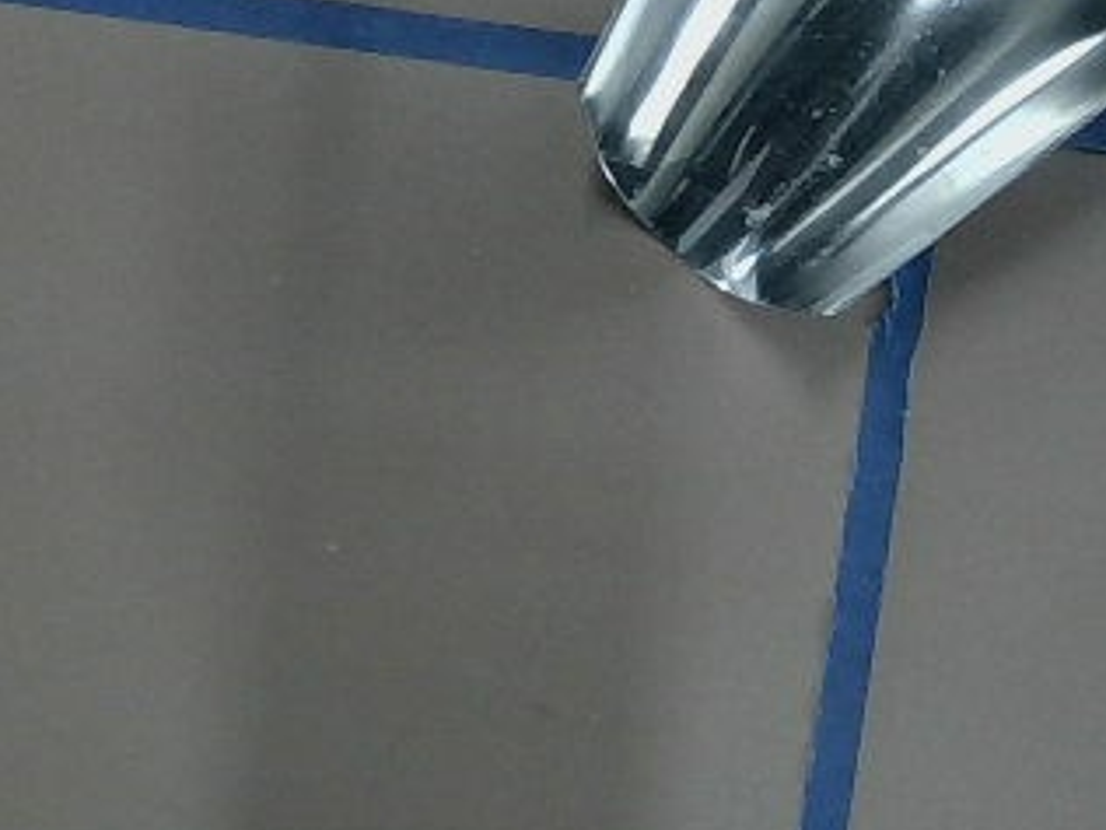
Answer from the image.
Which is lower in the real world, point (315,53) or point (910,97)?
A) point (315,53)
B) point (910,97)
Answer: A)
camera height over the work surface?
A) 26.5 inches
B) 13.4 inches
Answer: B)
